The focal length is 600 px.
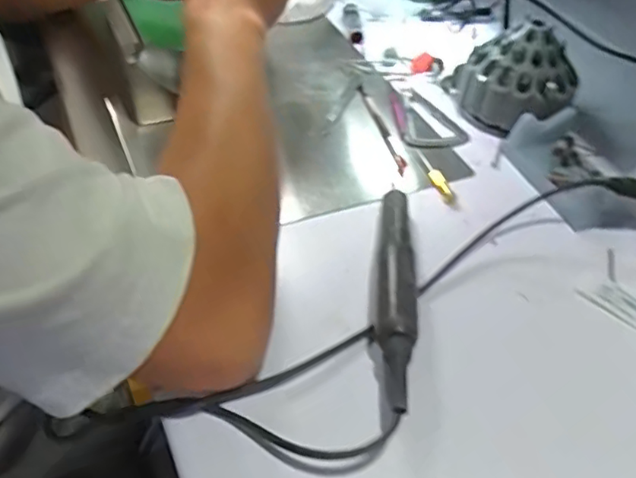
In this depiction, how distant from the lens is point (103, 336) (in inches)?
11.16

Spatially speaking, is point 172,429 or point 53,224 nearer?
point 53,224

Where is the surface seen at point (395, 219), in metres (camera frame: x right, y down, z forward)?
(0.056, -0.014, 0.438)

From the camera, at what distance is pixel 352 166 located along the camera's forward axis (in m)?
0.50

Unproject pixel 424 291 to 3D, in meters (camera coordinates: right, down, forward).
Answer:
(0.072, 0.035, 0.411)

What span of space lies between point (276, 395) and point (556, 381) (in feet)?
0.59

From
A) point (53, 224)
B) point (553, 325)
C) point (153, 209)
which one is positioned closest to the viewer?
point (53, 224)

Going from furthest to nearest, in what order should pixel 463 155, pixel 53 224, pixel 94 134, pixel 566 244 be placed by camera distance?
pixel 94 134
pixel 463 155
pixel 566 244
pixel 53 224

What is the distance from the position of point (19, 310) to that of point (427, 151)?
0.36 metres

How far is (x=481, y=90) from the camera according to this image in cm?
54.4

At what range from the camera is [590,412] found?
37.3 centimetres

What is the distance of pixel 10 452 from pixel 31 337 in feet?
1.05

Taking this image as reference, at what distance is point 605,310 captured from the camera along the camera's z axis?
41.8cm

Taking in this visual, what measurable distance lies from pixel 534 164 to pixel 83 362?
1.312 ft

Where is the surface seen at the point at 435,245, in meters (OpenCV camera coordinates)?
(0.084, 0.005, 0.432)

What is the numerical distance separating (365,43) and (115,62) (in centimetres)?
26.1

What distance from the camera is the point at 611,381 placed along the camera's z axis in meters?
0.39

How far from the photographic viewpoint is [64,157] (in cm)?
28.4

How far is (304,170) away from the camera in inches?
19.94

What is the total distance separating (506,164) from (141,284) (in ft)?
1.17

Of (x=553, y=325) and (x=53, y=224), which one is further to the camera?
(x=553, y=325)

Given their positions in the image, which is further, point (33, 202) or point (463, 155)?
point (463, 155)

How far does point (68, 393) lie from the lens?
321 millimetres
